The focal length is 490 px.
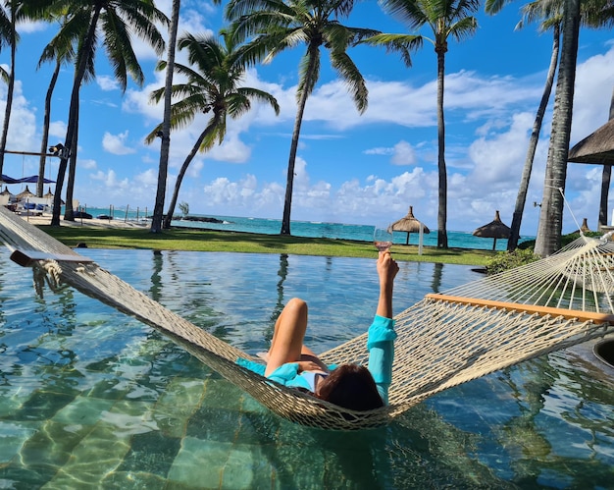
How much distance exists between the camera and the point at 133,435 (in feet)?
7.20

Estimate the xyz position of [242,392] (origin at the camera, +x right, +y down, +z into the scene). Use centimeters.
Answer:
(-37, 84, 280)

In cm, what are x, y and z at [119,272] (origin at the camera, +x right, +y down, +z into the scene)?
(-249, 36, 652)

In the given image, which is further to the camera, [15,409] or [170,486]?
[15,409]

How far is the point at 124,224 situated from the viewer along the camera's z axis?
1923 cm

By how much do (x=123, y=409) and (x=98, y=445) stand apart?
1.20ft

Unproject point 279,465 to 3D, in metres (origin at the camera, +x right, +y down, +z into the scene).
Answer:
(-0.11, 0.91, 2.02)

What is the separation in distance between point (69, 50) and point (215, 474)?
59.6 feet

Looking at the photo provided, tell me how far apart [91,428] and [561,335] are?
208cm

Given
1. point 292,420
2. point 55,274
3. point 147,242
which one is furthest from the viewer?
point 147,242

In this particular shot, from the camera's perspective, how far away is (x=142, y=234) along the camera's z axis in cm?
1223

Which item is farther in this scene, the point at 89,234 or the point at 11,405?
the point at 89,234

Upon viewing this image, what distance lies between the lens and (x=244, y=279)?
6852mm

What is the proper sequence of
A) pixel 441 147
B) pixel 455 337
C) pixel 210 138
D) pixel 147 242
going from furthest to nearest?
pixel 210 138
pixel 441 147
pixel 147 242
pixel 455 337

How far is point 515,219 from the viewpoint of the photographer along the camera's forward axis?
43.3 ft

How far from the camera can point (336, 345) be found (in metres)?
3.95

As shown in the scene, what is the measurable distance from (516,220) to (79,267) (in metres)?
12.9

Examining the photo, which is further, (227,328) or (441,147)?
(441,147)

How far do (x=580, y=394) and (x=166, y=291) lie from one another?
4.15 m

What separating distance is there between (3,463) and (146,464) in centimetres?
53

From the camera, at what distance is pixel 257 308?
5.11 m

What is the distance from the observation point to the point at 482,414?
2645mm

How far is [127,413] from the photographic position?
2410mm
